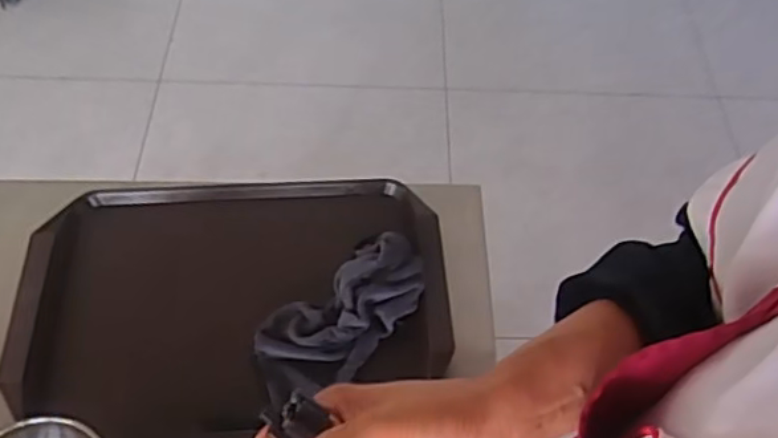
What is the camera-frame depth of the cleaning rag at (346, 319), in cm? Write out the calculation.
Opposite edges: (264, 385), (421, 259)
True size across the line of sight ≈ 19.9 cm
Size in the image = √((421 - 264)² + (385 - 259)²) = 201 px
Focal length ≈ 750 px
Depth = focal length × true size / size in the image = 750 × 19.9 / 201 = 74.3 cm
